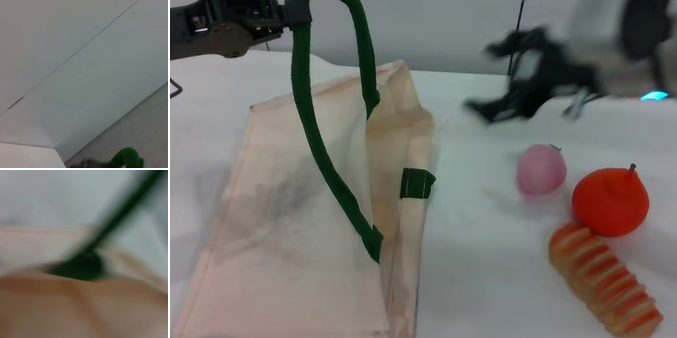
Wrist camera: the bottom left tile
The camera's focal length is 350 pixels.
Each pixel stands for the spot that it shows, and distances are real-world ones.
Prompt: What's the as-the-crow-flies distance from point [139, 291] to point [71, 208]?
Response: It comes to 17 cm.

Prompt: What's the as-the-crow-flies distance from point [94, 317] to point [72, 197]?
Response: It comes to 23 cm.

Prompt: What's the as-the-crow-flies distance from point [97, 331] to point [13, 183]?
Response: It comes to 27 cm.

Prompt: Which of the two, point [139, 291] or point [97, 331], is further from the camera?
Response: It would be point [139, 291].

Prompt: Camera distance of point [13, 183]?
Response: The depth is 55 cm.

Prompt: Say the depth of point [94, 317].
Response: Approximately 42 cm.

